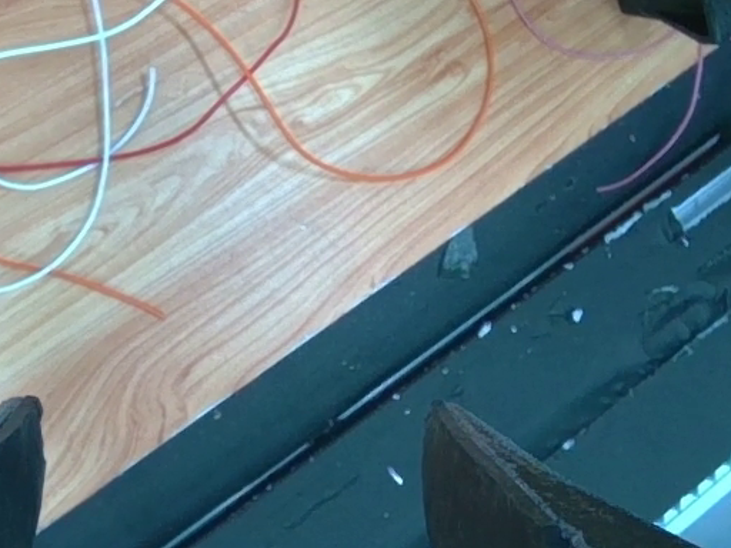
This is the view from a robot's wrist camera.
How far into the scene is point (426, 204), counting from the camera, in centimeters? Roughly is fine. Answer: Estimated at 39 centimetres.
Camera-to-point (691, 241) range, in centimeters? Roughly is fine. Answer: Around 44 centimetres.
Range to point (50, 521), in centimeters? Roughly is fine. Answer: Depth: 33 centimetres.
